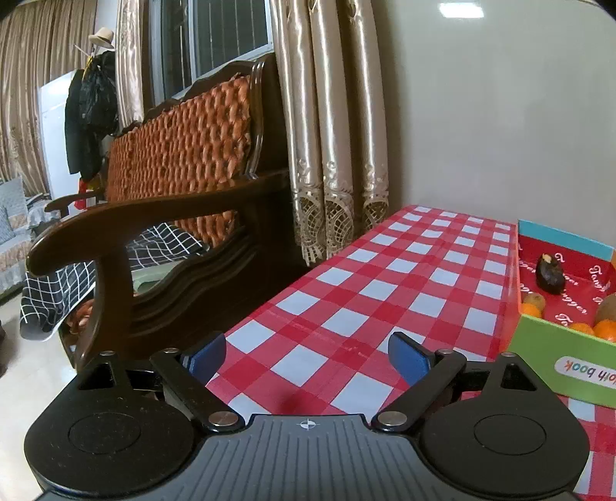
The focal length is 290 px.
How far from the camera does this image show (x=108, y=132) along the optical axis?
1.491 m

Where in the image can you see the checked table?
(370, 285)

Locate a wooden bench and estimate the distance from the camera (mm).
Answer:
[177, 216], 471 mm

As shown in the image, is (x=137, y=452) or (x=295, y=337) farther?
(x=295, y=337)

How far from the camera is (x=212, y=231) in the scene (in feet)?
2.482

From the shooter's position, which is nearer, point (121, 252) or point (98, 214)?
point (98, 214)

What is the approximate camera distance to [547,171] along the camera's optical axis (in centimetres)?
40.1

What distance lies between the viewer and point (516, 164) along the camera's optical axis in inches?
17.41

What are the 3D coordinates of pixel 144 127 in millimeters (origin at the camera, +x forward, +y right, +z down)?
(1080, -765, -647)

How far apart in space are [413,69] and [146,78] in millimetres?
1589

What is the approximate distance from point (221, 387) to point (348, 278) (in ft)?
0.611

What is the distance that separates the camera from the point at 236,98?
64.7 cm

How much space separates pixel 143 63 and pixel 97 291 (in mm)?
1611

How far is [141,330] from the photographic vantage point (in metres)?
0.479

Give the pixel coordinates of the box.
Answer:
[566,347]

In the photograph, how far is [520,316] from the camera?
0.478ft

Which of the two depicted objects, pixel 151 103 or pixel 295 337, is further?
pixel 151 103

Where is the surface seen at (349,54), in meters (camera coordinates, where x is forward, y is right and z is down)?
(0.480, 0.087, -0.442)

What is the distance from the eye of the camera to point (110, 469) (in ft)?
0.117

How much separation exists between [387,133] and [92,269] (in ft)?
2.612
